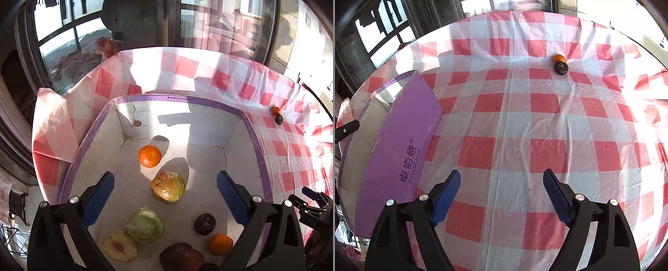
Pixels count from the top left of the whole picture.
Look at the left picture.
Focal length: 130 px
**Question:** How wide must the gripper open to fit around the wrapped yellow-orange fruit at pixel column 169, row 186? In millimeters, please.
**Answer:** 59 millimeters wide.

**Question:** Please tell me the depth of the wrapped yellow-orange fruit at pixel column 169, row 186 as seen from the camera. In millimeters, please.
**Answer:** I'd say 207 millimeters.

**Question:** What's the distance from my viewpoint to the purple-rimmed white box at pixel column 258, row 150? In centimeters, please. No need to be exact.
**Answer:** Its depth is about 15 centimeters.

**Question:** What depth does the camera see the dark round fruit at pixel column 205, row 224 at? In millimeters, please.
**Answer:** 170 millimeters.

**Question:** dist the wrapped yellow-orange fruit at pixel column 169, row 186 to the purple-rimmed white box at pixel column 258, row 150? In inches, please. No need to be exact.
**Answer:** About 6 inches apart.

